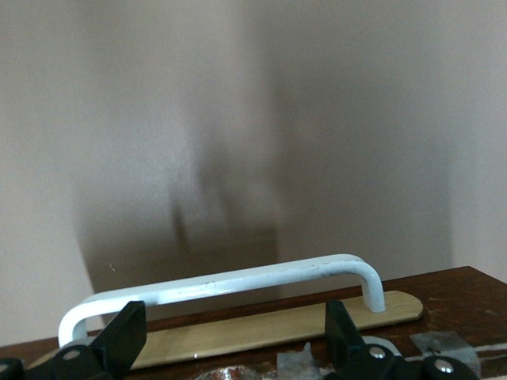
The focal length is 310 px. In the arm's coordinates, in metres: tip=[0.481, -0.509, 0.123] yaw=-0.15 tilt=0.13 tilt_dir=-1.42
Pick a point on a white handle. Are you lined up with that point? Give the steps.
White handle: pixel (234, 281)
Spot straight below the gripper: (239, 230)
Gap right in the picture ≈ -0.001 m
Gap up in the picture ≈ 0.018 m (measured in the arm's xy plane; from this camera angle, the point appears below the landing spot)
Picture right, in the arm's axes = (cos(yaw), sin(yaw)) = (cos(-0.15), sin(-0.15)) = (0.989, -0.149)
Picture up, in the arm's axes = (-sin(yaw), cos(yaw)) = (0.149, 0.989)
Move = gap right × picture right + gap up × picture up = -0.001 × (0.989, -0.149) + 0.018 × (0.149, 0.989) = (0.002, 0.018) m
New position = tip + move = (0.481, -0.509) + (0.002, 0.018) = (0.483, -0.491) m
Length of the move = √(0.002² + 0.018²) = 0.018 m
Lined up (within 0.02 m)? 0.018 < 0.02, so yes
